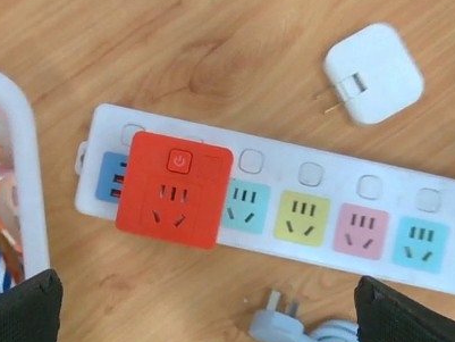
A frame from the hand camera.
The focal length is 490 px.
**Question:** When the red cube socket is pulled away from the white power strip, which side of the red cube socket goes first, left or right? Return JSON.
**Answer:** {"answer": "left"}

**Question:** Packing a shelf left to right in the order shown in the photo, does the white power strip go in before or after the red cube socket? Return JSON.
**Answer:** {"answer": "after"}

